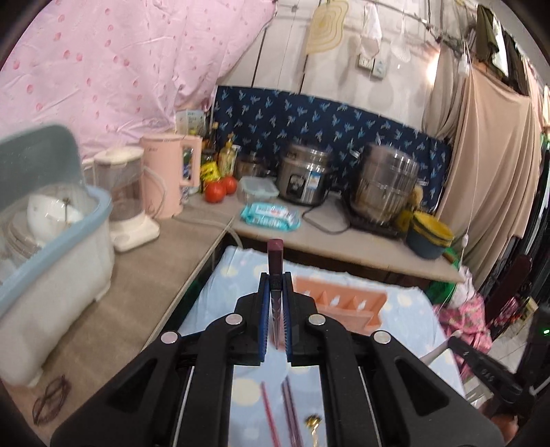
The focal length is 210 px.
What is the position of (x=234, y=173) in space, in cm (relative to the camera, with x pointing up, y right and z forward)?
(25.7, -21.5, 107.2)

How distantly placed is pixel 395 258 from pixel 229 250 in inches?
24.18

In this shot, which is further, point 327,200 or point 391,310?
point 327,200

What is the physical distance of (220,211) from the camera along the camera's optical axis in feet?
2.455

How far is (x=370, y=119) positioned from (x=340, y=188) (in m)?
0.455

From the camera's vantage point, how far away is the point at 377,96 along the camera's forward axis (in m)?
0.993

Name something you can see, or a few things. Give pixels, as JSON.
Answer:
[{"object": "dark chopstick", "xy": [293, 410]}]

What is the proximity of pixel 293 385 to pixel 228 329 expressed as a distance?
329mm

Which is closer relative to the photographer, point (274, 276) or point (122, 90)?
point (274, 276)

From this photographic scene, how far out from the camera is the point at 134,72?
0.408 metres

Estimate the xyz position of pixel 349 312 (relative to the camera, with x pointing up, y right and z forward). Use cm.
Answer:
(-14.0, 11.5, 29.6)

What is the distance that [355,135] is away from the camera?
1020mm

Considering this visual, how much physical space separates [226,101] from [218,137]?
0.222 m

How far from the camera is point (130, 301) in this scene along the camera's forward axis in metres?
0.309

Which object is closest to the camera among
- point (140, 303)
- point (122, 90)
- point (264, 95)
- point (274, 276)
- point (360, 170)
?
point (274, 276)

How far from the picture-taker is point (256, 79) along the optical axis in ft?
3.428

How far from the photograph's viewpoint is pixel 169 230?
1.770 ft

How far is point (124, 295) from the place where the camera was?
0.315 m
